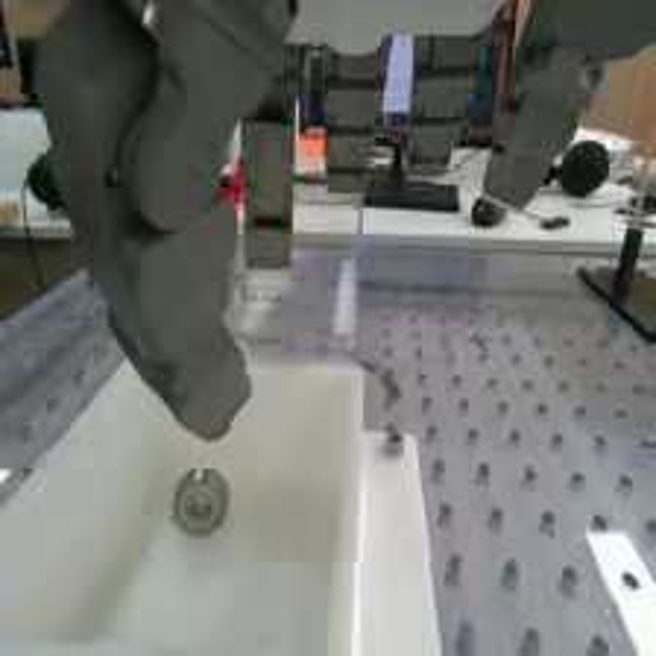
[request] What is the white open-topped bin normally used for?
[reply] Holding or storing items
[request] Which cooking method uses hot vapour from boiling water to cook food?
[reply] Steaming
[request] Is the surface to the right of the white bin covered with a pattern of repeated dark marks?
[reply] Yes
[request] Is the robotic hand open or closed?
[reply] Open
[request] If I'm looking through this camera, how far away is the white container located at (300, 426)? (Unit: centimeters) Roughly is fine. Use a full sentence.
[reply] From the viewpoint of this photo, the white container located at (300, 426) is 18 cm away.
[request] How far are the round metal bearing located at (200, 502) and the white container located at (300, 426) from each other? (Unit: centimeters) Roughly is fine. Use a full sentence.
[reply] Going straight from the round metal bearing located at (200, 502) to the white container located at (300, 426) covers 6 cm.
